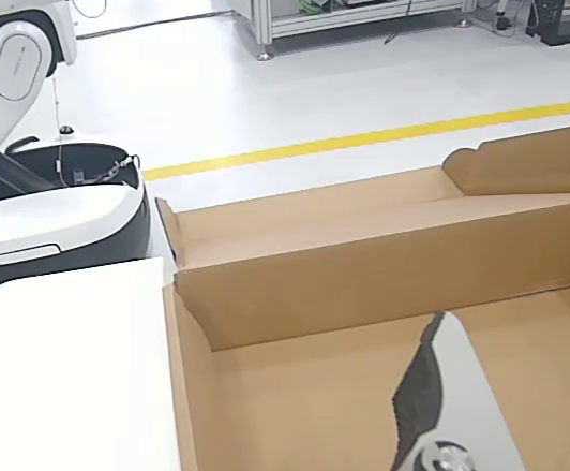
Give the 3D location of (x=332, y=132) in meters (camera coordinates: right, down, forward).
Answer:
(0.189, -0.424, 2.284)

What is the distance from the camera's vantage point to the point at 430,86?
258.1cm

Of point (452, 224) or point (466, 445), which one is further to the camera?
point (452, 224)

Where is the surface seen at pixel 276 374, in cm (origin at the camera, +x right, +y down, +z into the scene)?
(-0.4, 9.4, 34.7)

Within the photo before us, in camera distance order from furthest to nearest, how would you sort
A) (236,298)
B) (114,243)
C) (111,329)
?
(114,243) > (111,329) > (236,298)

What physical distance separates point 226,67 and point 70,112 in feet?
2.973

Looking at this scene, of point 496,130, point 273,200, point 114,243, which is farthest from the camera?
point 496,130

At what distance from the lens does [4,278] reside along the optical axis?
1.218 meters

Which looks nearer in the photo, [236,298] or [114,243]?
[236,298]

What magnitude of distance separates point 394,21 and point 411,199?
120.94 inches

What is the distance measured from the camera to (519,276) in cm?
40.3

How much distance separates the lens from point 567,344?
36.8 centimetres

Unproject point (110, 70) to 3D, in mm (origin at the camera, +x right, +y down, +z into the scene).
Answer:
(-1040, -1012, 3060)

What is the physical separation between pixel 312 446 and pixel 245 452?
39mm

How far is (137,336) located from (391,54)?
2.804m

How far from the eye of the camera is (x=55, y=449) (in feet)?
0.985

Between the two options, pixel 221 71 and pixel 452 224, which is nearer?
pixel 452 224

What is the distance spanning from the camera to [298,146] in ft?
7.222

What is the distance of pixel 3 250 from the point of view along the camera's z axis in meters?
1.198

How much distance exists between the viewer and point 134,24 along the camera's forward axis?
148.29 inches

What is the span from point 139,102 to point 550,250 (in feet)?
8.341

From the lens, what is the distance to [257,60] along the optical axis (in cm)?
299.7

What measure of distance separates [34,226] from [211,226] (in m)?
0.873
